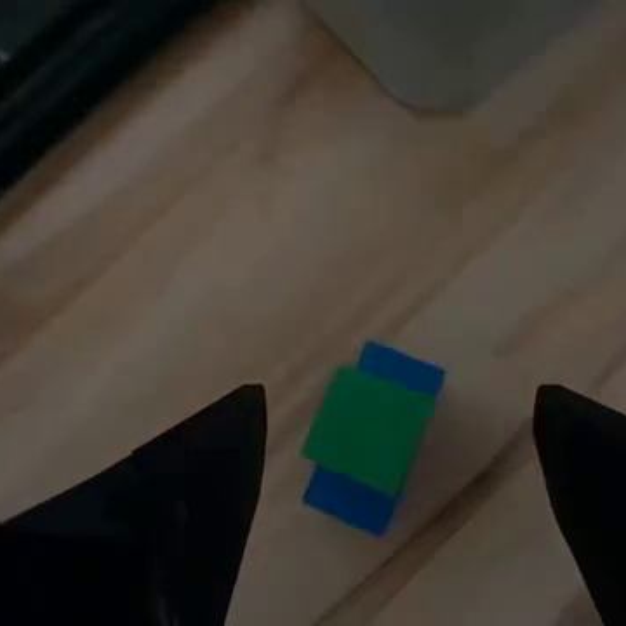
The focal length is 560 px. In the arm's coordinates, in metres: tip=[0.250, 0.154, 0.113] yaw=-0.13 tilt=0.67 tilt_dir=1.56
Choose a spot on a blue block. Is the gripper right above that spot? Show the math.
Blue block: at (350, 499)
Spot straight below the gripper: (409, 446)
Offset right in the picture ≈ -0.021 m
Offset up in the picture ≈ -0.016 m
Picture right, in the arm's axes = (cos(yaw), sin(yaw)) = (cos(-0.13), sin(-0.13)) = (0.992, -0.130)
Picture up, in the arm's axes = (-sin(yaw), cos(yaw)) = (0.130, 0.992)
Move = offset right × picture right + offset up × picture up = -0.021 × (0.992, -0.130) + (-0.016) × (0.130, 0.992) = (-0.023, -0.013) m
New position = tip + move = (0.250, 0.154) + (-0.023, -0.013) = (0.227, 0.141) m
Distance to move = √((-0.023)² + (-0.013)²) = 0.026 m
Lined up (within 0.02 m)? 0.026 ≥ 0.02, so no
